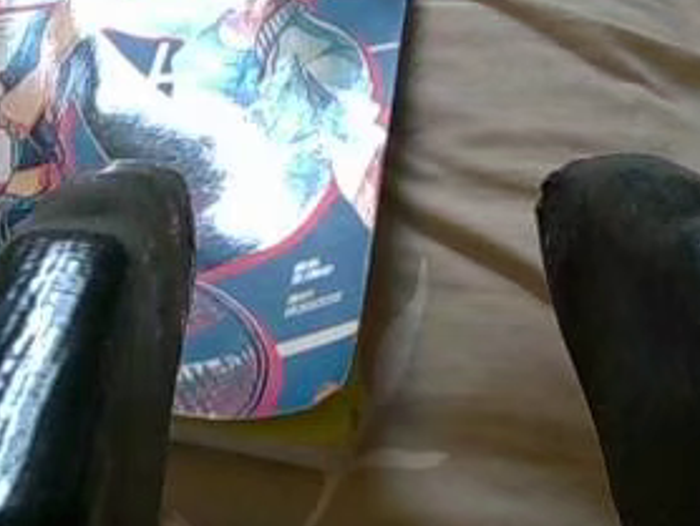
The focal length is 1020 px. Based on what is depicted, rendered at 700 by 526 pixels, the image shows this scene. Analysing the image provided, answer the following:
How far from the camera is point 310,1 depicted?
0.34 metres

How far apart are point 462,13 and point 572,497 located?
179 millimetres

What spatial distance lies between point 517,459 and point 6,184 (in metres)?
0.16

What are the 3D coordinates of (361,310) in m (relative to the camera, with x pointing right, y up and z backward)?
(0.002, -0.012, -0.260)

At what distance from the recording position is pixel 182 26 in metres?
0.33

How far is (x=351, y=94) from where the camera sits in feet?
1.04

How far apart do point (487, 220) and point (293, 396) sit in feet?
0.32

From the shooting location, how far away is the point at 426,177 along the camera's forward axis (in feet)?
1.04

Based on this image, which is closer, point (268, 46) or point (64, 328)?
point (64, 328)

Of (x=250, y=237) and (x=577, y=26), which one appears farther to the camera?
(x=577, y=26)

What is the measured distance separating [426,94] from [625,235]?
0.26 m

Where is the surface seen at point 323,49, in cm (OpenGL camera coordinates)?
(-0.9, 7.2, -33.1)

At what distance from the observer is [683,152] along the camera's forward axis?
0.33 m

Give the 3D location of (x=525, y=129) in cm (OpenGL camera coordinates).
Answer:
(5.8, 4.5, -33.1)

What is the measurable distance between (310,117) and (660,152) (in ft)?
0.38

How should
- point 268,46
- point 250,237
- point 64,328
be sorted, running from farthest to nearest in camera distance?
point 268,46 > point 250,237 > point 64,328

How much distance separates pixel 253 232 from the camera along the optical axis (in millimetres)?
279

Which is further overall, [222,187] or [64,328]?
[222,187]

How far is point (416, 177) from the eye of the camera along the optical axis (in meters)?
0.32

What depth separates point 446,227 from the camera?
30.6 centimetres

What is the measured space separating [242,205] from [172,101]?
1.91 inches

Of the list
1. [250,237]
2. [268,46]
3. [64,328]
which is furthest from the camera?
[268,46]

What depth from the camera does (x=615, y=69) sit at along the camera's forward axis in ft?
1.15
